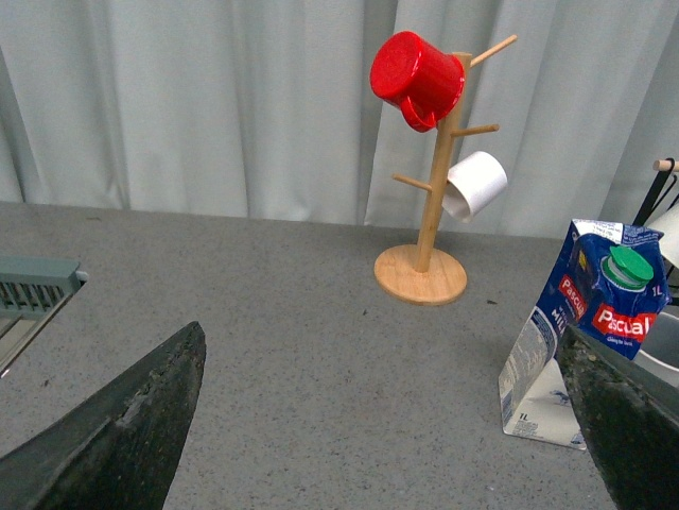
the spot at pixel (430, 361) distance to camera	47.1 cm.
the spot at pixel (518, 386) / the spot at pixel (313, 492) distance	21.0 cm.
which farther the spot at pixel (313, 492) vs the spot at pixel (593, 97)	The spot at pixel (593, 97).
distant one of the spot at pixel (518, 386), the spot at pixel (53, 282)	The spot at pixel (53, 282).
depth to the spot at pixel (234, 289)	55.7 cm.
